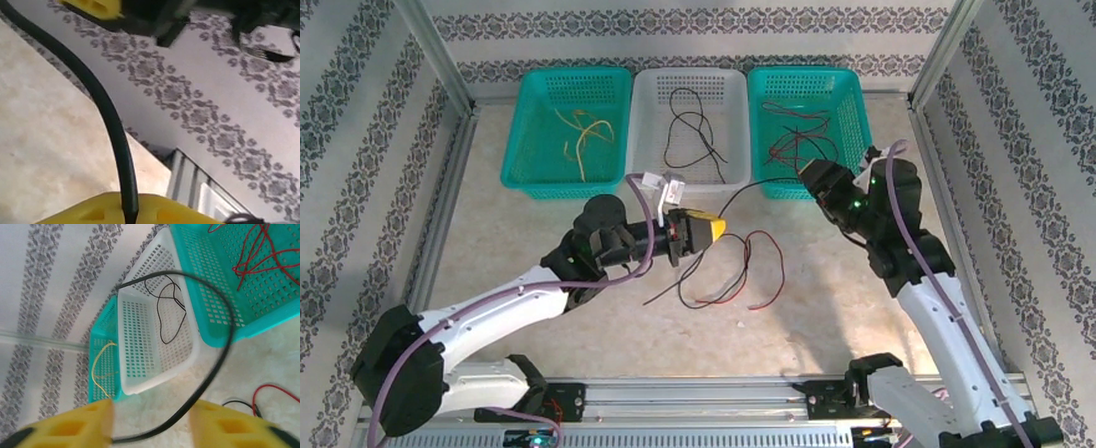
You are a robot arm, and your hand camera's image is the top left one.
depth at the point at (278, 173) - 74 centimeters.
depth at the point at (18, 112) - 53 centimeters.
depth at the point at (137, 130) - 75 centimeters.
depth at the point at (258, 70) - 67 centimeters.
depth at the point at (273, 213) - 77 centimeters.
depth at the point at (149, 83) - 71 centimeters.
